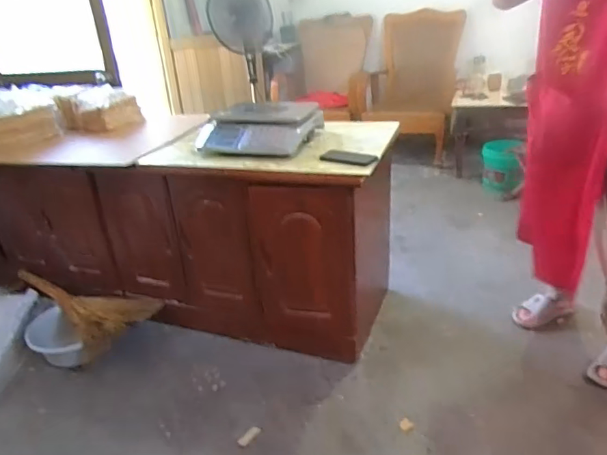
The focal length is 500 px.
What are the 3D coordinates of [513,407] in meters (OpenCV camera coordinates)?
(0.617, 0.531, 1.479)

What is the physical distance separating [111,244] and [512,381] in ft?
4.94

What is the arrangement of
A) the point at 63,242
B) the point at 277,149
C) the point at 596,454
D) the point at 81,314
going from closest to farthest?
the point at 596,454 → the point at 277,149 → the point at 81,314 → the point at 63,242

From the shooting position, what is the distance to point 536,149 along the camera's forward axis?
1355mm

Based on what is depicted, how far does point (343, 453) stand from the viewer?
138.0 centimetres

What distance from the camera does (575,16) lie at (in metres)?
1.24

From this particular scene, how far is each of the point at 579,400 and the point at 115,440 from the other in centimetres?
136.2

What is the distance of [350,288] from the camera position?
159.7 centimetres

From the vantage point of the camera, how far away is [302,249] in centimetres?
160.9

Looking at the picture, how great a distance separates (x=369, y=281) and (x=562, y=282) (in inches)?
31.14

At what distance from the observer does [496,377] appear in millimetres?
1604

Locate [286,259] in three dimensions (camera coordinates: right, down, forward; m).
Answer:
(-0.057, 0.108, 1.650)

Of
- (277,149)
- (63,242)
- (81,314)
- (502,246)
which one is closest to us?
(277,149)

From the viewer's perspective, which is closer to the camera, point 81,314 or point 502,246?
point 81,314

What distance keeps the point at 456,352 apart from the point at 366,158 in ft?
2.56

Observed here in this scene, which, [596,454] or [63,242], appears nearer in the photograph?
[596,454]

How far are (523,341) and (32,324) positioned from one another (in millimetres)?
1760

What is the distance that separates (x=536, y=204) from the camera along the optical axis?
1.38m

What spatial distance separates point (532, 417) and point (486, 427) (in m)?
0.14

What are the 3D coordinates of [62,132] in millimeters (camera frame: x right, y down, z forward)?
(-1011, -400, 2052)

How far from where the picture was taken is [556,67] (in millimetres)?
1293

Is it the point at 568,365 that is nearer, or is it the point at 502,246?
the point at 568,365

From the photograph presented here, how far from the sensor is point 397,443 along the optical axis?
1.41m
